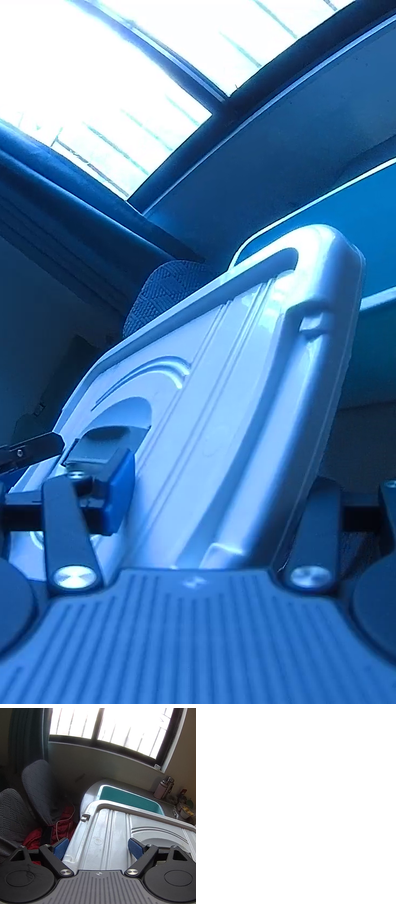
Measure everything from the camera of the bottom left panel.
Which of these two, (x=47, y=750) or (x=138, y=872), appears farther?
(x=47, y=750)

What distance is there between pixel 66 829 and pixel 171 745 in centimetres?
123.4

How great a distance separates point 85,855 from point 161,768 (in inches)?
47.40

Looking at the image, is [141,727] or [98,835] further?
[141,727]

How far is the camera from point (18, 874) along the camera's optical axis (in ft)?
0.16

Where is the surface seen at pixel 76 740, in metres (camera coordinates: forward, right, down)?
(0.985, -0.212, -0.653)

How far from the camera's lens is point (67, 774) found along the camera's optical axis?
1097mm

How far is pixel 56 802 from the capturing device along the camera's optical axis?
3.332 ft

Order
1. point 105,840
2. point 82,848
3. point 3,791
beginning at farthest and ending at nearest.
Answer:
1. point 3,791
2. point 105,840
3. point 82,848

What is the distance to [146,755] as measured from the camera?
102.0 centimetres

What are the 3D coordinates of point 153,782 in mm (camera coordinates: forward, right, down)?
(1034, 555, -242)

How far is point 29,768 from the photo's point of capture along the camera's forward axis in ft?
2.14

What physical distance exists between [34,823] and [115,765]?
0.84m

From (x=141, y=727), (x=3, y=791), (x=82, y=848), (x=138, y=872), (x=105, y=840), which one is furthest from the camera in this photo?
(x=141, y=727)

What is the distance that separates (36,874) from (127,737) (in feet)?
4.01

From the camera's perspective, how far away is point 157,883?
0.04 m

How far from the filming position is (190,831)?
215 mm

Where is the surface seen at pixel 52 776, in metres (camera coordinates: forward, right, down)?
(0.924, -0.402, -0.263)

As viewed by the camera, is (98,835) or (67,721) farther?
(67,721)

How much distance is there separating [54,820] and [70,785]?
0.44 meters

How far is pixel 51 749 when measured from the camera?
0.95 meters

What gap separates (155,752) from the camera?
3.317ft
